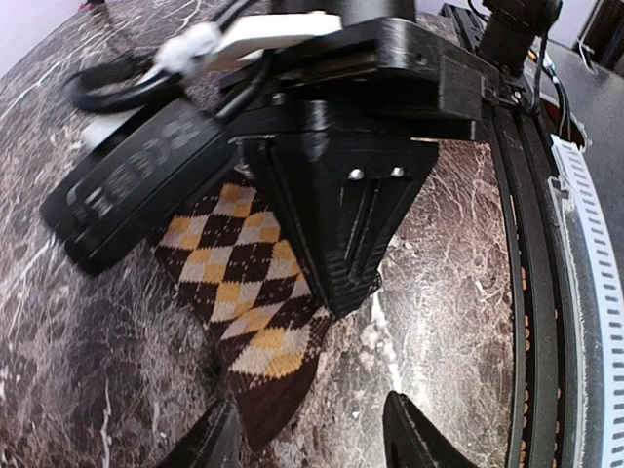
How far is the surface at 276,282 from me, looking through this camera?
18.3 cm

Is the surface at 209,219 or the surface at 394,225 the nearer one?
The surface at 394,225

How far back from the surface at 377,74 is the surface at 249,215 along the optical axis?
13.2 cm

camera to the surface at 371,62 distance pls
7.0 cm

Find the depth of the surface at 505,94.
29.6 cm

